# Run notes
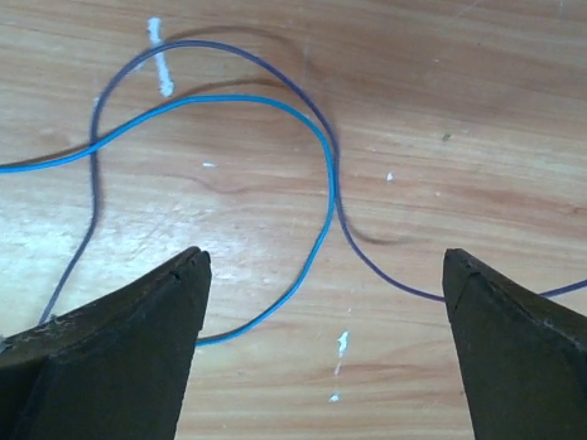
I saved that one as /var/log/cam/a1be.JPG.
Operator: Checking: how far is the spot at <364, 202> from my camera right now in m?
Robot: 0.196 m
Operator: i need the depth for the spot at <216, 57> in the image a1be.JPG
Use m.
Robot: 0.168 m
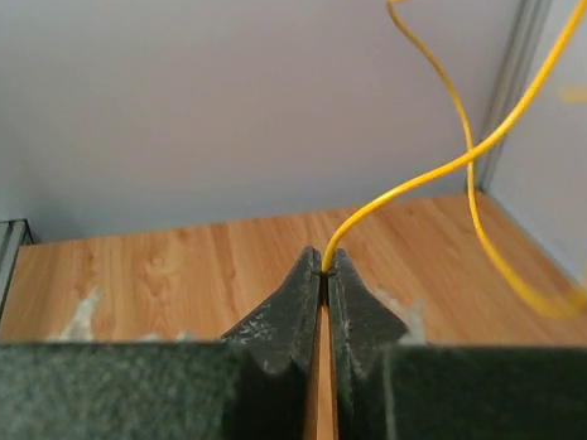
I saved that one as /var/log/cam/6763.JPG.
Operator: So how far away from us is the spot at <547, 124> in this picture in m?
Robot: 0.701 m
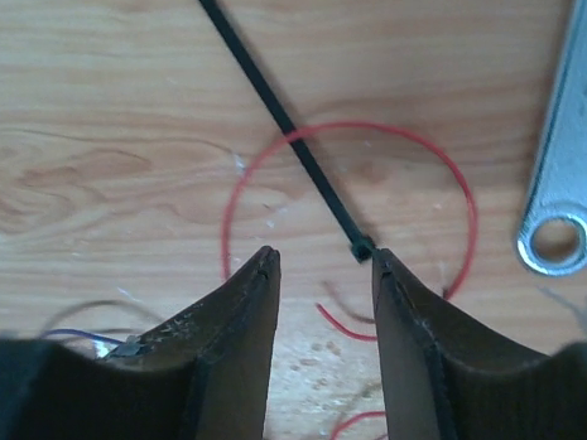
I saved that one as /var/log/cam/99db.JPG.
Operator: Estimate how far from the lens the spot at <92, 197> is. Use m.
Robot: 0.191 m
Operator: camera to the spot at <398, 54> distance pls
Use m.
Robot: 0.154 m
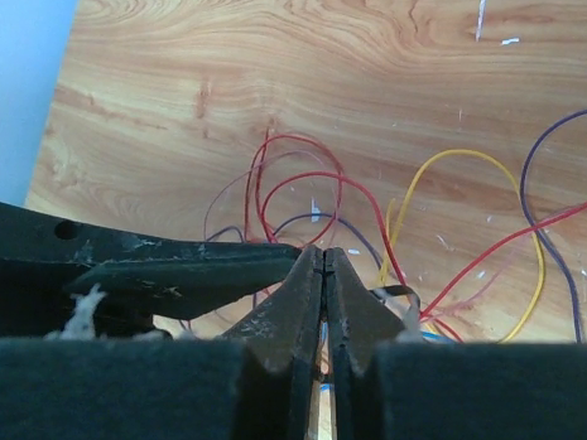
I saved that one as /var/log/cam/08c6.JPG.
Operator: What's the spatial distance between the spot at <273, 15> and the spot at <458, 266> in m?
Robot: 0.248 m
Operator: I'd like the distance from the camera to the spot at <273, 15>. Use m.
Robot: 0.384 m
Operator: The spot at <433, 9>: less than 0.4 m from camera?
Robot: yes
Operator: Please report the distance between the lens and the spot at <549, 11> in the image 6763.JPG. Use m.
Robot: 0.674 m
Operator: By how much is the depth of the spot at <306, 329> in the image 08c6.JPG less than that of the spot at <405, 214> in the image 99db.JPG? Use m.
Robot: 0.082 m
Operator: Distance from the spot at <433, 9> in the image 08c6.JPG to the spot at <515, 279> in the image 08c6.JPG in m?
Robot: 0.168 m
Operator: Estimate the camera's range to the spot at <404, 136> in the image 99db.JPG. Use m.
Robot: 0.162 m
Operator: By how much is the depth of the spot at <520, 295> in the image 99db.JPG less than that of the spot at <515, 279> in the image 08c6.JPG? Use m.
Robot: 0.070 m
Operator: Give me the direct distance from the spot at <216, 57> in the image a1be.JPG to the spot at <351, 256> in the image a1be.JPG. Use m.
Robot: 0.095 m
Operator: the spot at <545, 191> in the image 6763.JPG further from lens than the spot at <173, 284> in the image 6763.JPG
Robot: yes
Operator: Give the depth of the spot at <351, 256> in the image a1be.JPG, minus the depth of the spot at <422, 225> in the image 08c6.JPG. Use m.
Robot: -0.074 m
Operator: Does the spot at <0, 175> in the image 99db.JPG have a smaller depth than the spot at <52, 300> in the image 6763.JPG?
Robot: yes
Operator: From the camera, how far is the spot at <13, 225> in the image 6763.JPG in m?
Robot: 0.703 m
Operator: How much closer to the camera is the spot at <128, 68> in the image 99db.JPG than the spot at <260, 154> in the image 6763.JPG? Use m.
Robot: 0.564 m
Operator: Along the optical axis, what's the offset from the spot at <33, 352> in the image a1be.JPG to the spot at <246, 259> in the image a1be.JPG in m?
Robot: 0.123 m
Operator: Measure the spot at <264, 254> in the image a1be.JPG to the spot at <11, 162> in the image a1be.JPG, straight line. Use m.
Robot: 0.097 m
